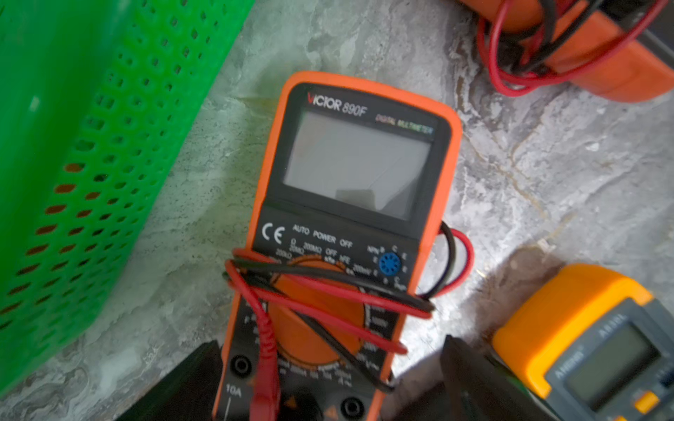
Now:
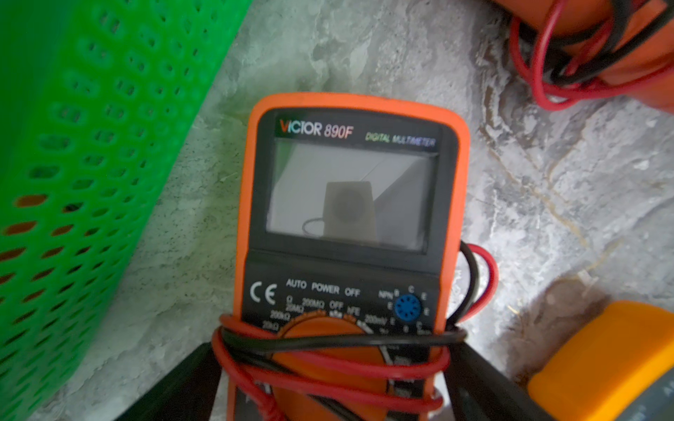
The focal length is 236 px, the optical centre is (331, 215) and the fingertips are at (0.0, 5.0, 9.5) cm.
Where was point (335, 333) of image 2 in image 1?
[328, 268]
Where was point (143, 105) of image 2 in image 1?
[166, 80]
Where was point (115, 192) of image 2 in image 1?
[140, 153]
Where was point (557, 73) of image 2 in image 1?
[516, 65]
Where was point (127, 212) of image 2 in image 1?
[147, 174]
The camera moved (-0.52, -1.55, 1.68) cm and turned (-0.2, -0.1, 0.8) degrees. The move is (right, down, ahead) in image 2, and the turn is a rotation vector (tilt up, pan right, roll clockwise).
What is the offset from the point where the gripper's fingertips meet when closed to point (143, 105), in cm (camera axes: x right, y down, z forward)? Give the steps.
Match in image 1: (166, 80)
Lens distortion: small, but non-square pixels can throw off triangulation
Estimated depth ≈ 8.4 cm
Right of the camera ≈ -6.7 cm
Down from the camera ≈ -3.6 cm
Offset = (right, down, depth) - fingertips = (-6.7, -3.6, 8.4) - (0.0, 5.0, 9.5) = (-6.7, -8.6, -1.1) cm
Is that point where the fingertips would close? no
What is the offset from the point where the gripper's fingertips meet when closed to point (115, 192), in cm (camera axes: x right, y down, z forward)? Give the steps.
Match in image 1: (140, 153)
Lens distortion: small, but non-square pixels can throw off triangulation
Estimated depth ≈ 9.1 cm
Right of the camera = (x - centre x) * depth / focal length = (115 - 331) * 9.1 / 236 = -8.3 cm
Down from the camera = (y - centre y) * depth / focal length = (192 - 215) * 9.1 / 236 = -0.9 cm
Offset = (right, down, depth) - fingertips = (-8.3, -0.9, 9.1) - (0.0, 5.0, 9.5) = (-8.3, -5.9, -0.4) cm
Is that point where the fingertips would close? no
